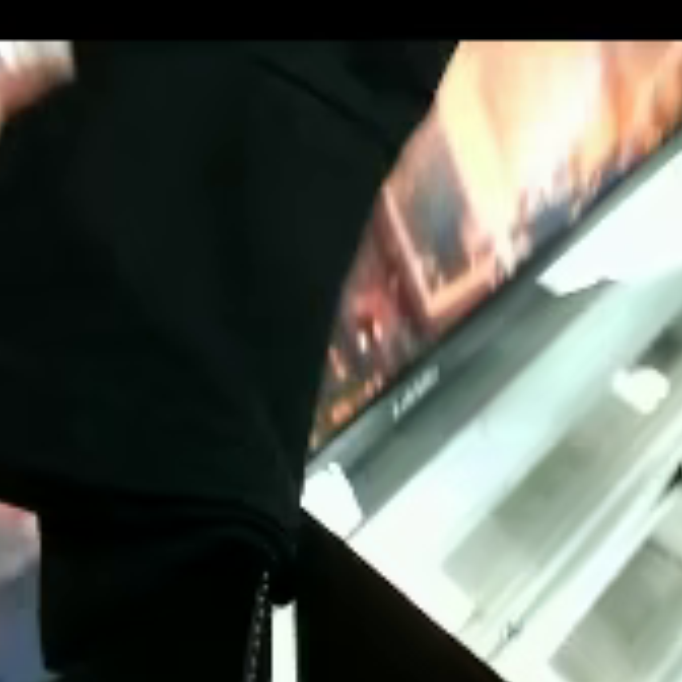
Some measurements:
The depth of the spot at 529,192 is 42.5 centimetres.
Of the spot at 30,550 and the spot at 472,229, the one with the larger depth is the spot at 472,229.
The spot at 623,257 and the spot at 472,229 are 10.7 centimetres apart.
Looking through the camera, the spot at 558,298 is about 44.6 centimetres away.
distance from the spot at 529,192 to the spot at 30,550 is roughly 25.4 centimetres
In this image, the depth of the spot at 647,448 is roughly 47.8 centimetres.
The depth offset of the spot at 623,257 relative to the spot at 468,440 is 6.8 centimetres.
